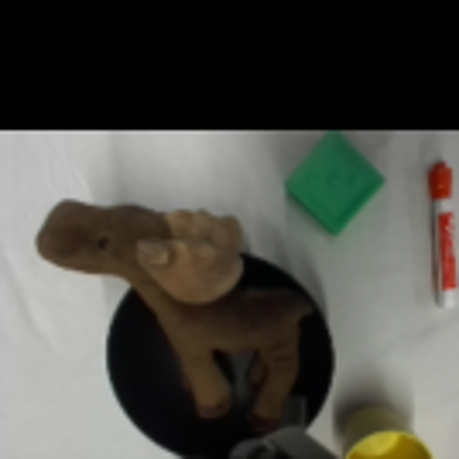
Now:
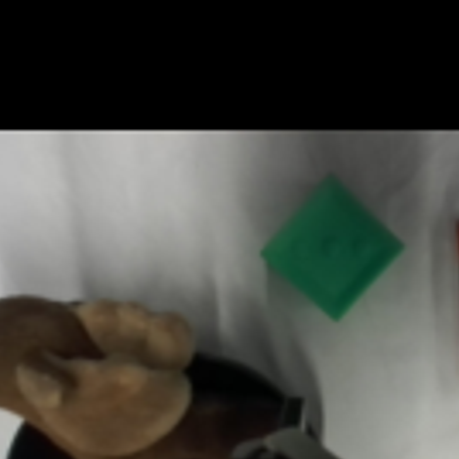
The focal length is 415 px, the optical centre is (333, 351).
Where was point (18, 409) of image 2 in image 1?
[129, 276]
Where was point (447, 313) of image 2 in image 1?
[419, 238]
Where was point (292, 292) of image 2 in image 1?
[305, 221]
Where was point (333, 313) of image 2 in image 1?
[334, 229]
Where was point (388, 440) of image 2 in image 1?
[376, 337]
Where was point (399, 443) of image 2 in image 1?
[383, 339]
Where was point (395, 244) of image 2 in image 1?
[379, 178]
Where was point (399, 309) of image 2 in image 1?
[383, 235]
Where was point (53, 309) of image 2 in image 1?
[152, 213]
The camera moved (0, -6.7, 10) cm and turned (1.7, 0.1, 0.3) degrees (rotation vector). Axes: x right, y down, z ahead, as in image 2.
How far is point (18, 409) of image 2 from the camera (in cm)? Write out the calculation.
Same point in image 1: (129, 276)
Lens distortion: small
With the camera's turn undone = (129, 276) rotated by (-1.7, -0.1, -0.3) degrees = (129, 290)
Parallax in y = 290 - 409 = -119 px
Pixels from centre = 290 - 351 = -61 px
Depth = (focal length * move down - pixels from centre * move ahead) / parallax = (415 * (-6.7) - (-61) * 10) / (-119) = (-2780.5 - (-610)) / (-119) = -2170.5 / (-119) = 18.2 cm
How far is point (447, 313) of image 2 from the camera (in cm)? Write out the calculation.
Same point in image 1: (419, 238)
Lens distortion: small
With the camera's turn undone = (419, 238) rotated by (-1.7, -0.1, -0.3) degrees = (417, 251)
Parallax in y = 251 - 313 = -62 px
Pixels from centre = 251 - 351 = -100 px
Depth = (focal length * move down - pixels from centre * move ahead) / parallax = (415 * (-6.7) - (-100) * 10) / (-62) = (-2780.5 - (-1000)) / (-62) = -1780.5 / (-62) = 28.7 cm
